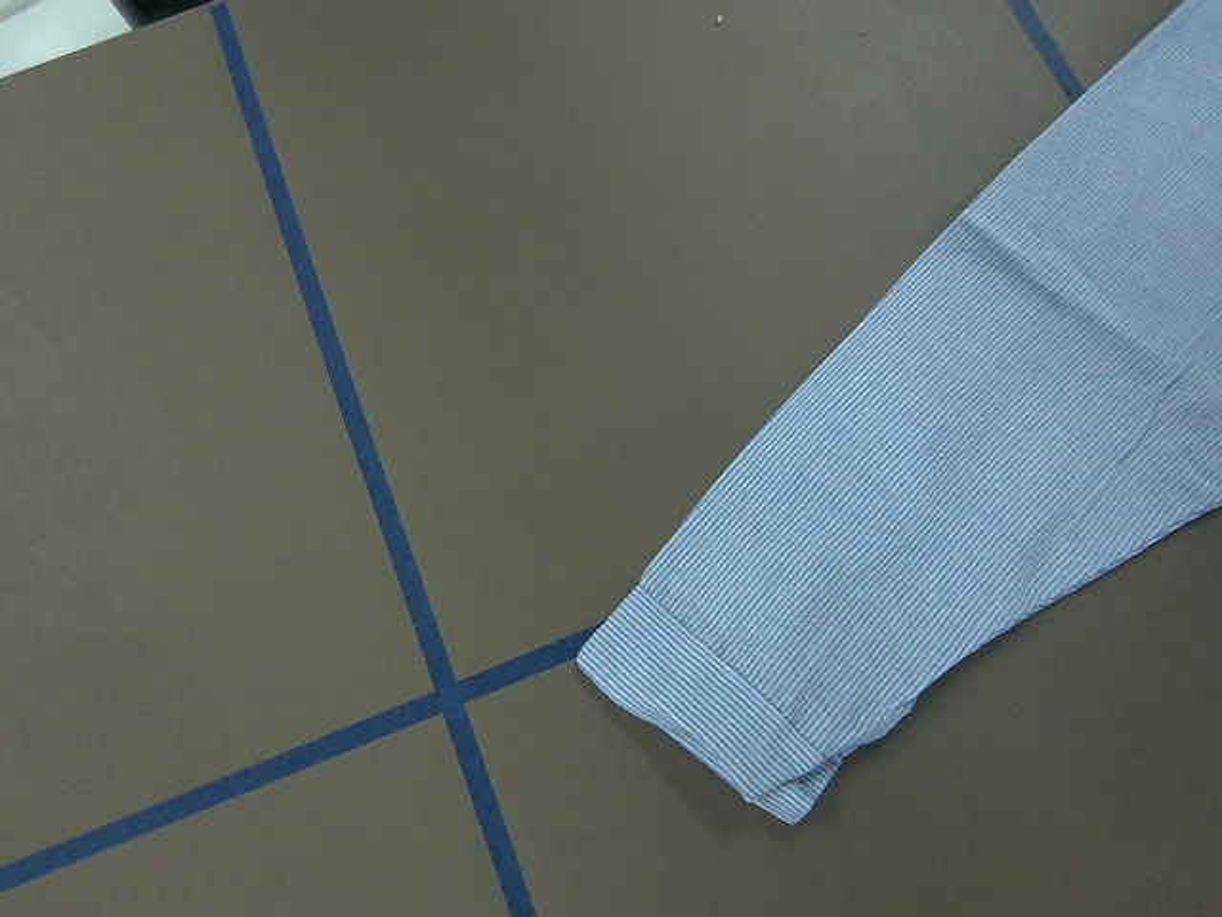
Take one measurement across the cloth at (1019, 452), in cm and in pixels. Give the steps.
Physical size ≈ 15.8 cm
Endpoints: (875, 308), (1125, 558)
Size in pixels = √((1125 - 875)² + (558 - 308)²) = 354 px
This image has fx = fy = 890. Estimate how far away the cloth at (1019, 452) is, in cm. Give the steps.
Distance = focal length · physical size / size in pixels = 890 · 15.8 / 354 = 39.7 cm
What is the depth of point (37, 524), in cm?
41.3
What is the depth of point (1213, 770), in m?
0.371
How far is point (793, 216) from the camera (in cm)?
44.3
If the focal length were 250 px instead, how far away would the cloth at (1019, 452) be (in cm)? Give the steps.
Distance = focal length · physical size / size in pixels = 250 · 15.8 / 354 = 11.2 cm
